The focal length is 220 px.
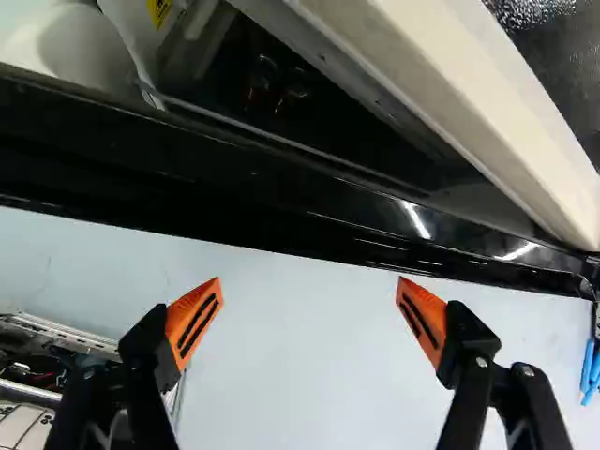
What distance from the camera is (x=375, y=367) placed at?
1155mm

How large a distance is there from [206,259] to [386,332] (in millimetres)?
950

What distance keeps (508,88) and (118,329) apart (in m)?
1.019

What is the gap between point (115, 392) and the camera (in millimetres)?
101

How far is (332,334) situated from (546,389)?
1028 mm

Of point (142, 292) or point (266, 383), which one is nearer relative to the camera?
point (142, 292)

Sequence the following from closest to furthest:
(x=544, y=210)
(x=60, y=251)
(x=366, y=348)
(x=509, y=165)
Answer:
(x=509, y=165), (x=544, y=210), (x=60, y=251), (x=366, y=348)

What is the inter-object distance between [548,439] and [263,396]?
1087mm

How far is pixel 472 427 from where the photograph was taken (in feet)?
0.262

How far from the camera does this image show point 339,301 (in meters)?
1.038

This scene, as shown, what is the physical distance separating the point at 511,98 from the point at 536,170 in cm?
4.7

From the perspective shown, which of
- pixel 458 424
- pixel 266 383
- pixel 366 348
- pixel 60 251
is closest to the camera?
pixel 458 424

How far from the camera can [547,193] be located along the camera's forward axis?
0.144 meters

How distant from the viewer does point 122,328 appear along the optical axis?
0.724 metres

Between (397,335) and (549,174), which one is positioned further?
(397,335)

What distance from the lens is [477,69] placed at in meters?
0.108

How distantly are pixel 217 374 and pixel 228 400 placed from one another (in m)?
0.129

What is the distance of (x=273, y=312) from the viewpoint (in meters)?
0.916

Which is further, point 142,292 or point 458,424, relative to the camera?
point 142,292

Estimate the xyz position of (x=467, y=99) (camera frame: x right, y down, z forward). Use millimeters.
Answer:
(79, -66, 110)

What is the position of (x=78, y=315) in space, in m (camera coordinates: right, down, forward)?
(-0.712, 0.254, 0.670)

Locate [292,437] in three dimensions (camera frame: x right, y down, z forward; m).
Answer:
(-0.077, 0.924, 0.998)

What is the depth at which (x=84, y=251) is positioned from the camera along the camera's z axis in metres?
0.665
